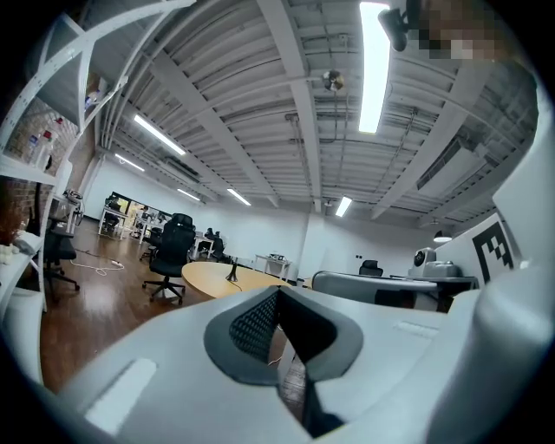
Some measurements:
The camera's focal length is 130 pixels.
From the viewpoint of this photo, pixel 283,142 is 7.5 ft away.
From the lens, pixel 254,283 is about 3.4 ft away.
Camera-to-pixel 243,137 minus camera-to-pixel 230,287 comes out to 5.1 ft.
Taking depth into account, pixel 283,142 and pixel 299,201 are 9.4 ft apart.
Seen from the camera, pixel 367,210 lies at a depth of 13.3 ft.
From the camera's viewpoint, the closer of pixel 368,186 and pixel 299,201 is pixel 368,186.
